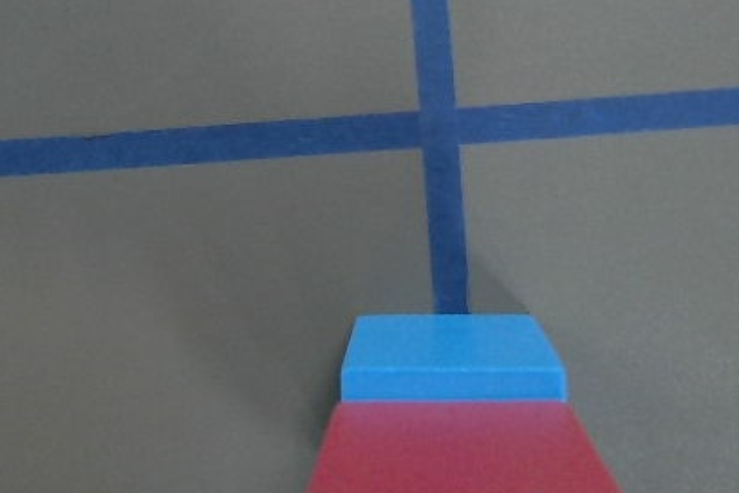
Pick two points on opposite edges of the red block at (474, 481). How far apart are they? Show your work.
Real size ≈ 5.1 cm
Endpoints: (311, 481), (613, 481)
Apparent size = 613 - 311 = 302 px
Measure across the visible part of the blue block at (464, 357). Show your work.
Real size ≈ 4.6 cm
Endpoints: (346, 357), (557, 357)
Apparent size = 557 - 346 = 211 px
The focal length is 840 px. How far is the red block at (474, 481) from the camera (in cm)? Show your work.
Depth = focal length × real size / apparent size = 840 × 5.1 / 302 = 14.2 cm
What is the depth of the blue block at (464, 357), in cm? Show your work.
Depth = focal length × real size / apparent size = 840 × 4.6 / 211 = 18.3 cm
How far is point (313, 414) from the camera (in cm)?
22.8
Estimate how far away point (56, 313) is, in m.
0.229
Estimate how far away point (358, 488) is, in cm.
13.9
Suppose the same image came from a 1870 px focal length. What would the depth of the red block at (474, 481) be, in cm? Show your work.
Depth = focal length × real size / apparent size = 1870 × 5.1 / 302 = 31.6 cm
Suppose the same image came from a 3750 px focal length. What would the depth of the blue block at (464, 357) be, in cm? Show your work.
Depth = focal length × real size / apparent size = 3750 × 4.6 / 211 = 81.8 cm
